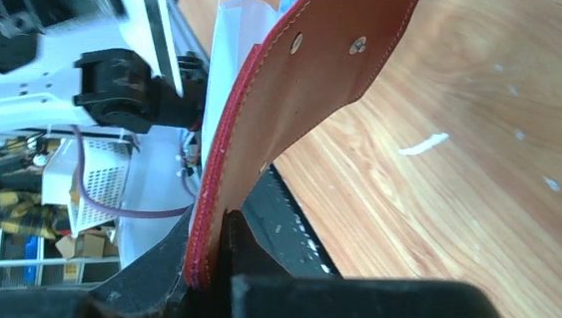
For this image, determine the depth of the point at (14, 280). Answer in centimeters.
378.6 centimeters.
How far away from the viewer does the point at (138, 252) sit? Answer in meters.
0.826 meters.
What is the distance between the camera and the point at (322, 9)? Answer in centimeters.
12.9 centimeters.
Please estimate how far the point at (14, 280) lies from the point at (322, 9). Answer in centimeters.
461.2 centimeters.
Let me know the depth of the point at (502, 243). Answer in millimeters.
212 millimeters.
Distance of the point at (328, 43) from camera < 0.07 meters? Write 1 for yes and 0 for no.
0
